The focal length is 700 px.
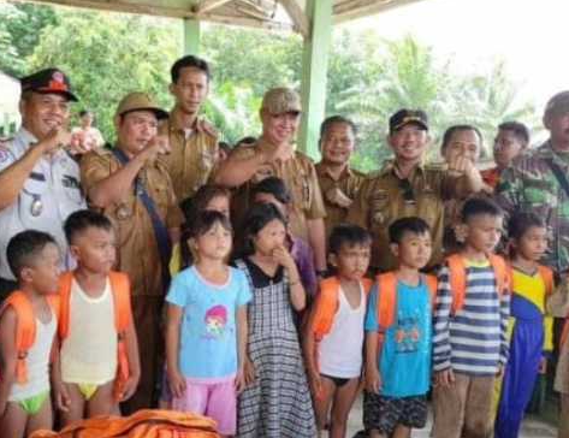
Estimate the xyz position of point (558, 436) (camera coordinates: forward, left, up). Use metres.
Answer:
(3.66, -1.43, -1.13)

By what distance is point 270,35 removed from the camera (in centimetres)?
2266

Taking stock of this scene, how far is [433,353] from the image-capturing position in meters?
3.32

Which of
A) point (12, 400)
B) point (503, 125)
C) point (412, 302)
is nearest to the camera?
point (12, 400)

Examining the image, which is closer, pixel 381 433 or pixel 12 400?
pixel 12 400

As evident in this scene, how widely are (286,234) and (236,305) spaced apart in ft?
1.45

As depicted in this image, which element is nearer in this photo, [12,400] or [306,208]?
[12,400]

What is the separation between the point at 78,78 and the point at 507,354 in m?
15.2

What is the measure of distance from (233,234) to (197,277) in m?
0.54

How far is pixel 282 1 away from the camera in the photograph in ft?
22.9

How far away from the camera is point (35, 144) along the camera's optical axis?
2.73 metres

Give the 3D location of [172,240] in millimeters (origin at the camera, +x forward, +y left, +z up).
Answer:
(3354, 541, -102)

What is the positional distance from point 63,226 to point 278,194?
981mm

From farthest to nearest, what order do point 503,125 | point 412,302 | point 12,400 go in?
point 503,125 > point 412,302 > point 12,400

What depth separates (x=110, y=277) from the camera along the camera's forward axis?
2.93 m

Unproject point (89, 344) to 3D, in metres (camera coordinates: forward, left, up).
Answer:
(2.84, 0.81, -0.52)

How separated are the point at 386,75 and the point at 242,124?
5.22m

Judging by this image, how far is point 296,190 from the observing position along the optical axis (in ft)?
11.5

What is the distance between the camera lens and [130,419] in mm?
2131

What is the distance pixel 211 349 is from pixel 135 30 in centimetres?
1624

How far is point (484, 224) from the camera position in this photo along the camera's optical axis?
3298 millimetres

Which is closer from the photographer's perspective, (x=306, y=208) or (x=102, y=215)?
(x=102, y=215)

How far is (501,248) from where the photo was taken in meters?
3.87
